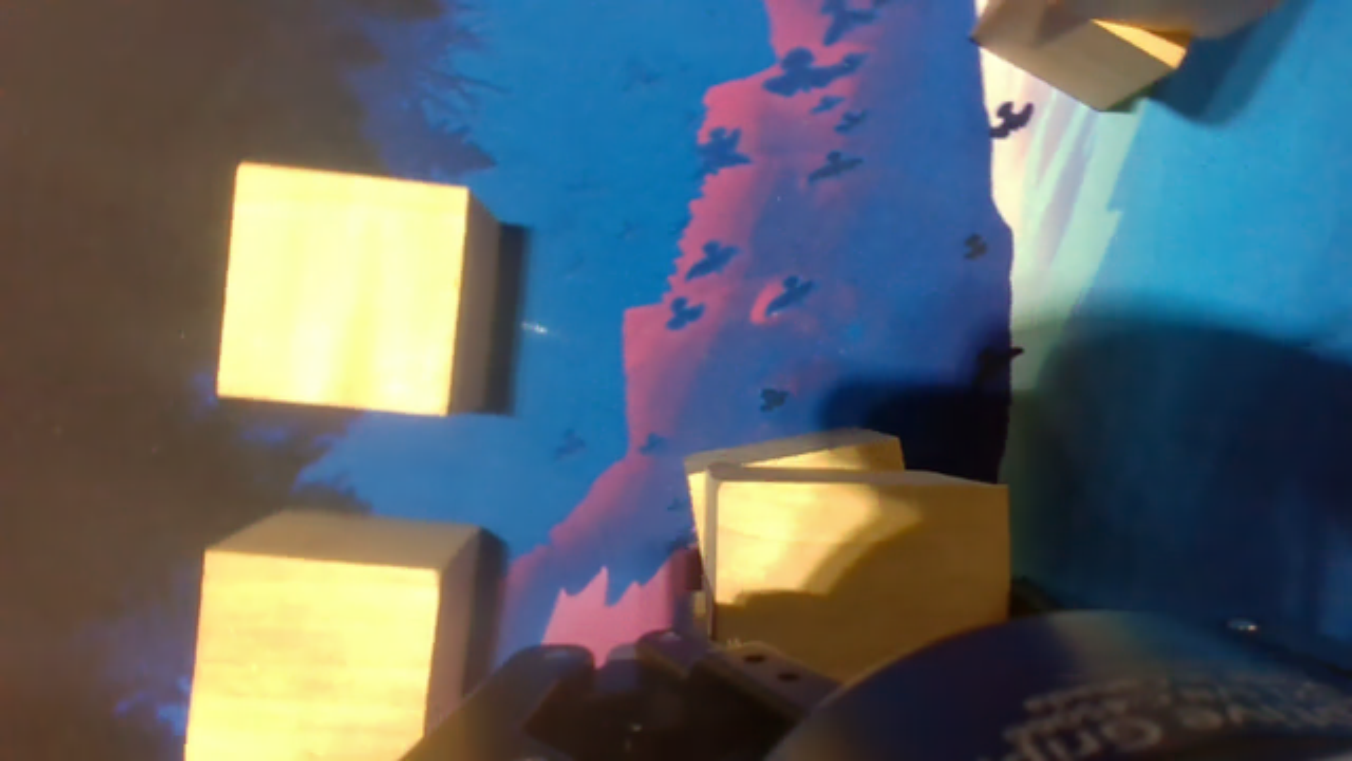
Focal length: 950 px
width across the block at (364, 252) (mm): 71
